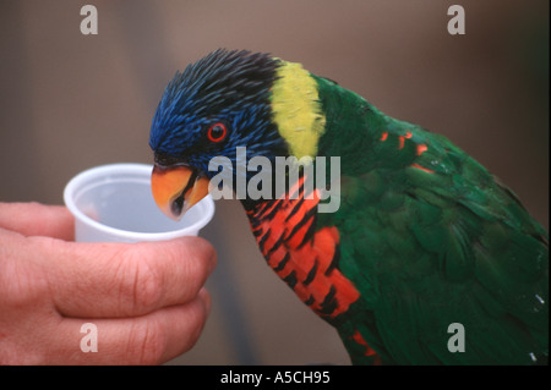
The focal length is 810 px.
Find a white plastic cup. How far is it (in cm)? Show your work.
Pixel: (126, 207)
Edges: (64, 195), (207, 223)
Apparent size = √((207 - 64)² + (223 - 195)²) = 146 px
Physical size ≈ 6.0 cm
Distance = focal length × physical size / apparent size = 810 × 6.0 / 146 = 33.3 cm
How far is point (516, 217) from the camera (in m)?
0.312
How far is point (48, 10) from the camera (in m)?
0.291
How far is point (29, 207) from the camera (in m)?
0.347
